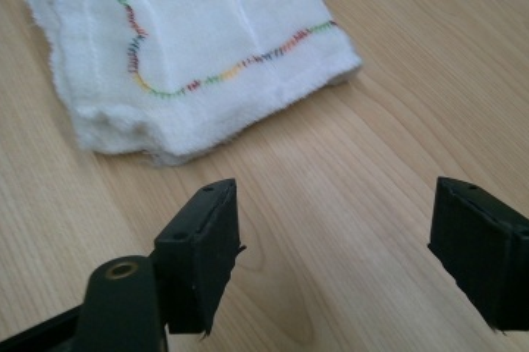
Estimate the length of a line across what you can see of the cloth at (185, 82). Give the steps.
True size ≈ 13.1 cm
Edge pixels: (55, 82), (326, 82)
Apparent size = 326 − 55 = 271 px
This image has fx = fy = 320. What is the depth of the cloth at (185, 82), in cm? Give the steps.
Depth = focal length × true size ÷ apparent size = 320 × 13.1 ÷ 271 = 15.5 cm
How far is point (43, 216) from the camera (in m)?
0.13
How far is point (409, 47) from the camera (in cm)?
22.6
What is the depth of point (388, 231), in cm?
16.2
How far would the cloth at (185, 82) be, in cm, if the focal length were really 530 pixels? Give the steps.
Depth = focal length × true size ÷ apparent size = 530 × 13.1 ÷ 271 = 25.6 cm
